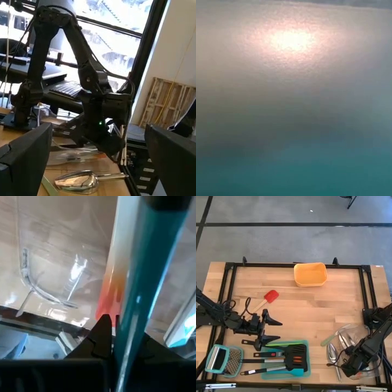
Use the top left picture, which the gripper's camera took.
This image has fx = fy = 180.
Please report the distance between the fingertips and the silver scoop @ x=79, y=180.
0.394 m

